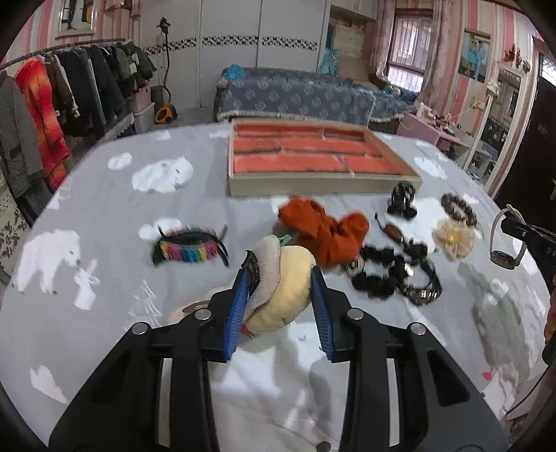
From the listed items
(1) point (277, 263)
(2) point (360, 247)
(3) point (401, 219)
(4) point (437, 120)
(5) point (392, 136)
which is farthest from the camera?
(4) point (437, 120)

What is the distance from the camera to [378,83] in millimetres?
2668

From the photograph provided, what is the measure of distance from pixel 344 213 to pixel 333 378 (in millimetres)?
201

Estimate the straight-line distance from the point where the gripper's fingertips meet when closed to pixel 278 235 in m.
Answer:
0.112

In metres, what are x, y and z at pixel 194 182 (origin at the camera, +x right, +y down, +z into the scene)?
(-0.126, -0.059, 0.302)

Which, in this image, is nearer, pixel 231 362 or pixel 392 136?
pixel 231 362

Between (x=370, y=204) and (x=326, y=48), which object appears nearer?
(x=370, y=204)

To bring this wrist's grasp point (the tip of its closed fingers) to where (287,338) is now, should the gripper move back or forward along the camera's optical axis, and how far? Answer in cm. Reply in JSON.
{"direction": "forward", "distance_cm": 2.7}

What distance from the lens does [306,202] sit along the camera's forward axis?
0.217 meters

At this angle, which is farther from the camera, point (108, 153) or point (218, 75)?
point (218, 75)

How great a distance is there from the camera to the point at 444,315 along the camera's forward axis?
16.7 centimetres

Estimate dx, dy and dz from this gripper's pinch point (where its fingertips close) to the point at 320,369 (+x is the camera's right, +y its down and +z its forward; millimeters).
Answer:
(34, 82, 8)

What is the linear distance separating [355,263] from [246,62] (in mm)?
3562

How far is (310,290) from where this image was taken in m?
0.113

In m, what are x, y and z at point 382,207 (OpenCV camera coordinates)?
(0.155, -0.021, 0.294)

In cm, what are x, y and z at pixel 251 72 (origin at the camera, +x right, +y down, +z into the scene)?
(-39.2, -221.1, 261.0)

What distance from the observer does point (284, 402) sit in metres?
0.117

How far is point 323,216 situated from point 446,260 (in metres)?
0.193

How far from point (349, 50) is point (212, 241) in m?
4.093

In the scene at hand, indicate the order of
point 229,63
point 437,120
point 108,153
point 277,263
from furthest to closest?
1. point 229,63
2. point 437,120
3. point 108,153
4. point 277,263

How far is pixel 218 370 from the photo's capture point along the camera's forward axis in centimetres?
13.2

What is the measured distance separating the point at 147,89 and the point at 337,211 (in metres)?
3.083

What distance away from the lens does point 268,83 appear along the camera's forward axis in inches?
53.09

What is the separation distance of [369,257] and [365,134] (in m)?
0.385

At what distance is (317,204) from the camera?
0.750 feet

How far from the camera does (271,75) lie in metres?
2.680

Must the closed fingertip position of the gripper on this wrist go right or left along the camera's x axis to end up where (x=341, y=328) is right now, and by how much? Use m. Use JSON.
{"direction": "right", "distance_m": 0.023}
